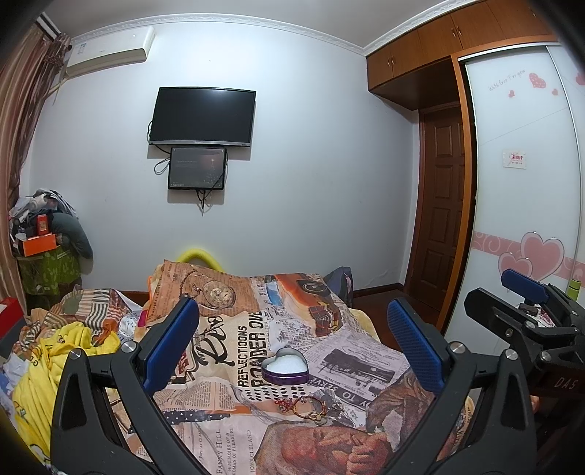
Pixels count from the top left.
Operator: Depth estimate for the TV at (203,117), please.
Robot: Around 1.30 m.
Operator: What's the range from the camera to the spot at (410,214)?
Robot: Around 2.18 m.
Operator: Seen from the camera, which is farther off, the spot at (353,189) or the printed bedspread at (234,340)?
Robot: The spot at (353,189).
